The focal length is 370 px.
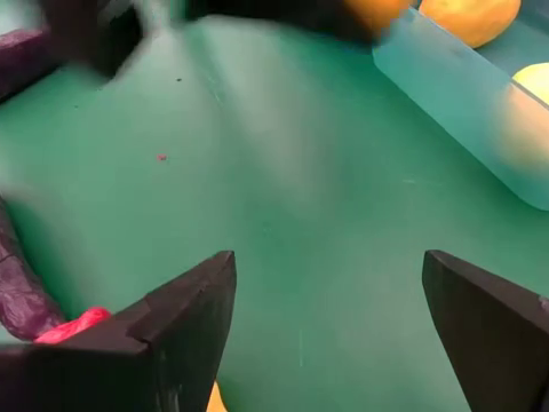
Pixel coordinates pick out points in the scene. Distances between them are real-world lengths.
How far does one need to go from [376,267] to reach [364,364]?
53 millimetres

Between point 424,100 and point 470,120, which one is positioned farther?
point 424,100

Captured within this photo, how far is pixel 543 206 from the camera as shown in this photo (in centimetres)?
20.0

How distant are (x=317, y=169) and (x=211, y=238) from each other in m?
0.084

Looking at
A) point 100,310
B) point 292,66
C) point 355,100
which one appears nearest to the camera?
point 100,310

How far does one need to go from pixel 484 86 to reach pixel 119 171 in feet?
0.830

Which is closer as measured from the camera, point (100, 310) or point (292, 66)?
point (100, 310)

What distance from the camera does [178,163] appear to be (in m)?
0.282

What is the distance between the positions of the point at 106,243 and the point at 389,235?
18.7cm

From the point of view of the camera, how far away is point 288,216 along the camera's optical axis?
0.784 ft

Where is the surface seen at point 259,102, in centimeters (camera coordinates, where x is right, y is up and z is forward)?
(-1.2, 8.2, 29.8)

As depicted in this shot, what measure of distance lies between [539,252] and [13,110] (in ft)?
1.443

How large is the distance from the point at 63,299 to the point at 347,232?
18.5cm

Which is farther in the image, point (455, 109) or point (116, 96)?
point (116, 96)

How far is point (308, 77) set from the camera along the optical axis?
0.300 meters

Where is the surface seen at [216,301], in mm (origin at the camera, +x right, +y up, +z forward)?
(-13, -22, 87)

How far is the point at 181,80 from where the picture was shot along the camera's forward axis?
33.2 cm

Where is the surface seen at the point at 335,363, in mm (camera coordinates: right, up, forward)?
(32, -81, 190)

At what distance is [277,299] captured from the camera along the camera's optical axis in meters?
0.213

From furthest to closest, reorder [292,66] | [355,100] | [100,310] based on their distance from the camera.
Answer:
[292,66], [355,100], [100,310]

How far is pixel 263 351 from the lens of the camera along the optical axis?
20.1 cm

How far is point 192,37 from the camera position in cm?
36.3

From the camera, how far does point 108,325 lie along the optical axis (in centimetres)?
6.6
